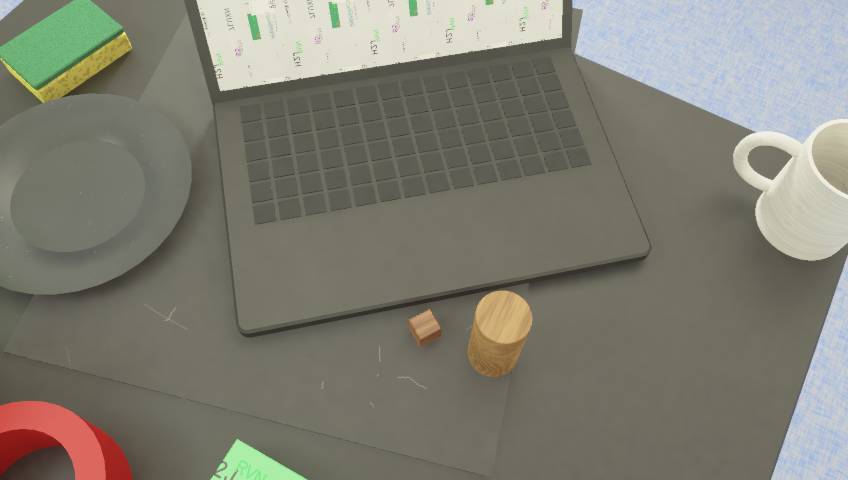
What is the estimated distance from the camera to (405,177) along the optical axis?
0.563 meters

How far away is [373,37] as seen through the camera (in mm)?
588

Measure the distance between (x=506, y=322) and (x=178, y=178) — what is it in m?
0.280

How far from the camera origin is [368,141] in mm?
578

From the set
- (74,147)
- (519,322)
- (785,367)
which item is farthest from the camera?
(74,147)

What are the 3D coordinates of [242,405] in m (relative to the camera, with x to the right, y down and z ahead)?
(-0.122, 0.111, 0.490)

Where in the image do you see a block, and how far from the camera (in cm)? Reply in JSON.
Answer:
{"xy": [424, 327], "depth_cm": 50.1}

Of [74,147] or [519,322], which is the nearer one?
[519,322]

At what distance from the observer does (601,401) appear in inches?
19.59

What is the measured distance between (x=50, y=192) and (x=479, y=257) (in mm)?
332

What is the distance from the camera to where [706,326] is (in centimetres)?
52.4

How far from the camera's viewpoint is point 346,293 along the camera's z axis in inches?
20.34

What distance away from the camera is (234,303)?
1.684 feet

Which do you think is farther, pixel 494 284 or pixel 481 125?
pixel 481 125

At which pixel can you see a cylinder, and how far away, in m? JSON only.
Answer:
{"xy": [498, 333], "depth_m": 0.444}

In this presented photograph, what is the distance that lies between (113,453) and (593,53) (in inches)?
51.89

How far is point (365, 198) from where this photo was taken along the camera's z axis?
1.811ft

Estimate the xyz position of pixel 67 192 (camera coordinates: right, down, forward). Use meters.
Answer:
(-0.274, -0.037, 0.560)

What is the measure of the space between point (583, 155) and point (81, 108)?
15.89 inches
